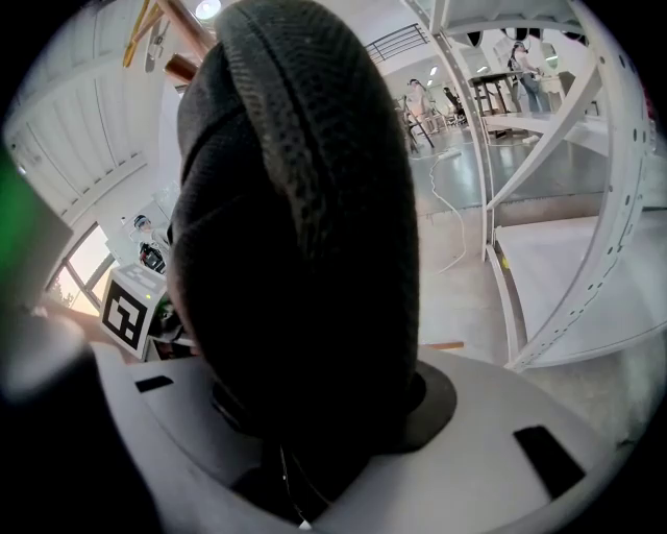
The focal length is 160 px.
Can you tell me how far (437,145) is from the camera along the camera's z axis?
5.508ft

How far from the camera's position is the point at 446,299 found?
637 millimetres

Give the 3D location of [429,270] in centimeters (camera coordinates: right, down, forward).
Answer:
(54.5, 5.1, 80.6)

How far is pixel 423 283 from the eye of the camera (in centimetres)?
77.5

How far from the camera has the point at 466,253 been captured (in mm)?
693

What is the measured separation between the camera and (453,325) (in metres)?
0.54

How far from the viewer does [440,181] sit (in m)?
0.91

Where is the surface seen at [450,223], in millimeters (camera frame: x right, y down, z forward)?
(581, -188, 661)

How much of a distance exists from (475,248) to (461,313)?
35.6cm

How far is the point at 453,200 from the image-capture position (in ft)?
2.21

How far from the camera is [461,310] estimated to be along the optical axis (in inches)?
22.13

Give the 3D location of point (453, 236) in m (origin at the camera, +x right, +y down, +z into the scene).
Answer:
(0.619, -0.131, 0.686)

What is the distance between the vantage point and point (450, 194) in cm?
73.2
